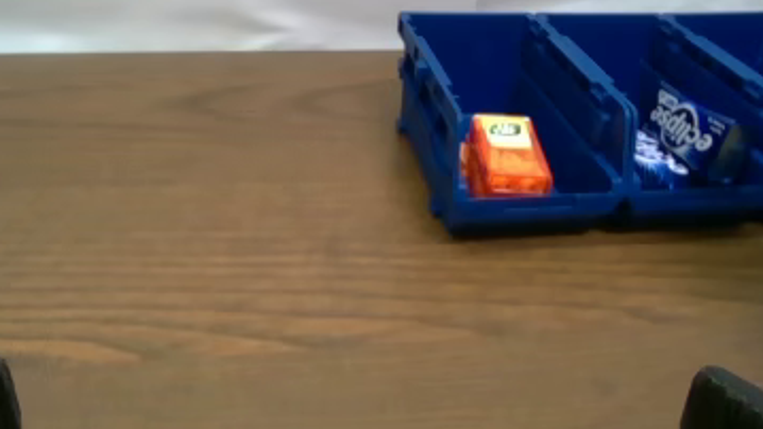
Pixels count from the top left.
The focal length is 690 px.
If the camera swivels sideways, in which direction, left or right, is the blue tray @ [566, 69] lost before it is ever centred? left
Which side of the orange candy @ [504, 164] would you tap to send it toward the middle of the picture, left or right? right
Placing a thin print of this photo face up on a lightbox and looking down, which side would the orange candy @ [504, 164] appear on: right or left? right
